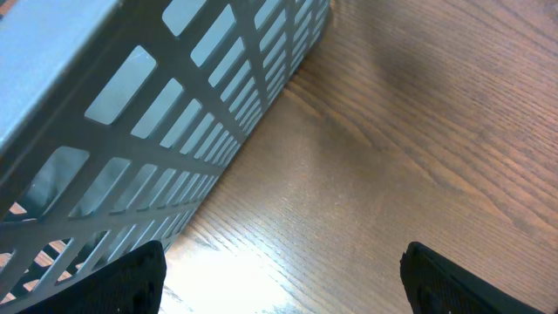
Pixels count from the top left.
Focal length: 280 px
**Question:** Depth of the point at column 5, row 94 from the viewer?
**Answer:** approximately 6.7 cm

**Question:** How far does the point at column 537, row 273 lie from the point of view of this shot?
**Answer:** approximately 27.7 cm

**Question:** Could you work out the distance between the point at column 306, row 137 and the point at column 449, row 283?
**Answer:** approximately 25.3 cm

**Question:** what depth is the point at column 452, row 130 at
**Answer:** approximately 30.5 cm

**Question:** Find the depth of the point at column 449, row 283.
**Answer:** approximately 7.0 cm

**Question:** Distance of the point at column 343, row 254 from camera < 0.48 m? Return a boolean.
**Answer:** true

